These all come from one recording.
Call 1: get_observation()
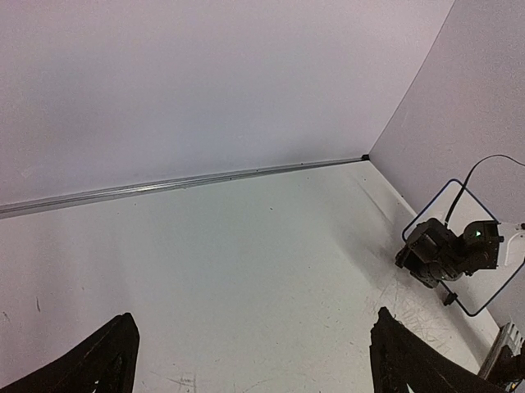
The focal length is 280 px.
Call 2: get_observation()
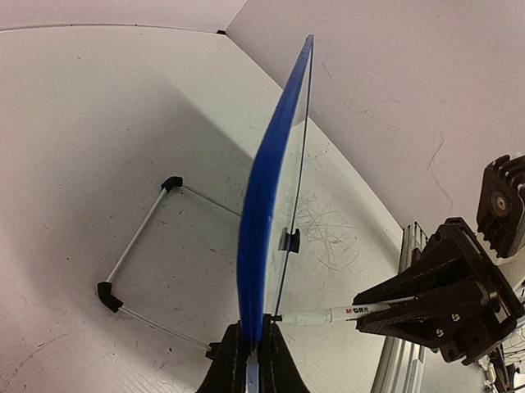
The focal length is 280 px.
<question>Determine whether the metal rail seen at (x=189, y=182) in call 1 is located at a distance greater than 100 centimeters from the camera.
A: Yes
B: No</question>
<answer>B</answer>
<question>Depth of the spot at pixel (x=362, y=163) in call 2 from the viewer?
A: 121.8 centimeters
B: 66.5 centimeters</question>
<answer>B</answer>
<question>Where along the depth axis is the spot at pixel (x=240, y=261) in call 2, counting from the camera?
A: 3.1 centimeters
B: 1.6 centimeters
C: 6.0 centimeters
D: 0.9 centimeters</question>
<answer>C</answer>
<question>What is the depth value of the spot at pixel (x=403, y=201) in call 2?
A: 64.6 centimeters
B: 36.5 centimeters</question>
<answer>A</answer>
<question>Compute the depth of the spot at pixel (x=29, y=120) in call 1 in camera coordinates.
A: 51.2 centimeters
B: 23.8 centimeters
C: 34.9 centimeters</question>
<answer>C</answer>
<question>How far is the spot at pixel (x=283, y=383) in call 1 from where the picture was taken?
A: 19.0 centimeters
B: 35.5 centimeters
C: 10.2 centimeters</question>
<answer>B</answer>
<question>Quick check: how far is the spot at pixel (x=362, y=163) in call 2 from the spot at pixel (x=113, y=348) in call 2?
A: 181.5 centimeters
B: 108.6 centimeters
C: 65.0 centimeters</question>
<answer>C</answer>
